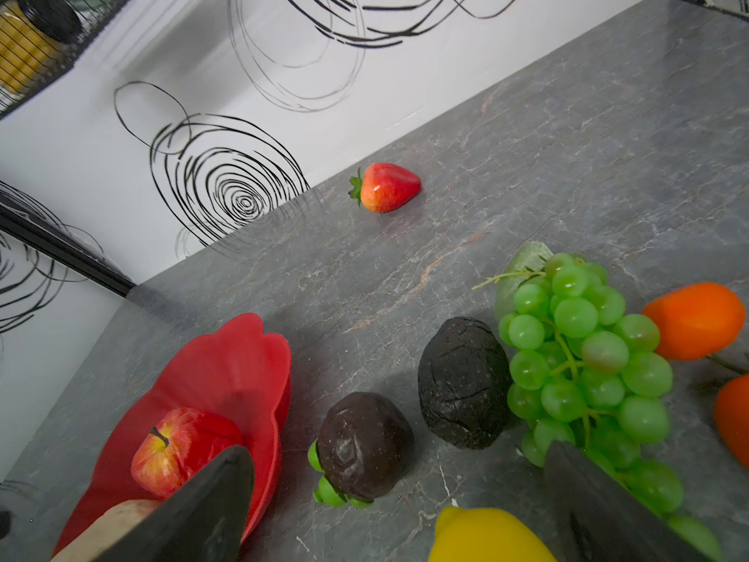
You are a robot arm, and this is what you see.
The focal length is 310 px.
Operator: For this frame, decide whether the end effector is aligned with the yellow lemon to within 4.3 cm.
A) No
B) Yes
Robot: A
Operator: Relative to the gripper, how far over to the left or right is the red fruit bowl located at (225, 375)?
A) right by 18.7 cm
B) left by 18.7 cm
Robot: B
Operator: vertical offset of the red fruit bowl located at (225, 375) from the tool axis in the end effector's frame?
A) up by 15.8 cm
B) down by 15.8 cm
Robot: B
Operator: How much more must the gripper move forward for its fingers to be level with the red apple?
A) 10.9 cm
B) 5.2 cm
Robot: A
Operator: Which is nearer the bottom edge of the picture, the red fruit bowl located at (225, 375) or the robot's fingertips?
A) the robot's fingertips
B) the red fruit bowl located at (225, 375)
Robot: A
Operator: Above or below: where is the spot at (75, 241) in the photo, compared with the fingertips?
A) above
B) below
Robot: A
